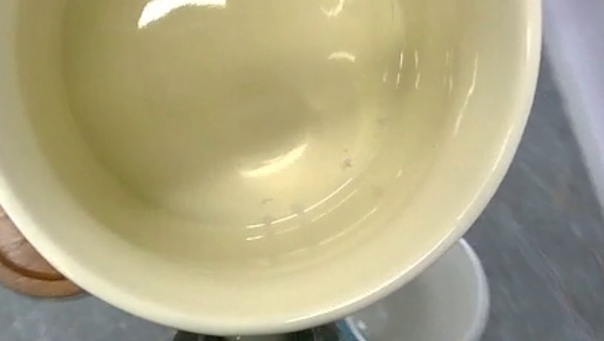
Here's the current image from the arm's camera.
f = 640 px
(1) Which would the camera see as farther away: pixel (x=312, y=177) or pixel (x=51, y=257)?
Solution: Pixel (x=312, y=177).
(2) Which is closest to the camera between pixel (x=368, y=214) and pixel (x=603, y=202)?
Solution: Pixel (x=368, y=214).
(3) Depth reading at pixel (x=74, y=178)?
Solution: Approximately 11.0 cm.
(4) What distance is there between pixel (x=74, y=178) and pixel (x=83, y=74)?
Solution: Approximately 2.1 cm.
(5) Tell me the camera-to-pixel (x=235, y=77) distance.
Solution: Approximately 12.8 cm.
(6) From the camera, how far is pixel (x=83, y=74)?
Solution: Approximately 11.9 cm.
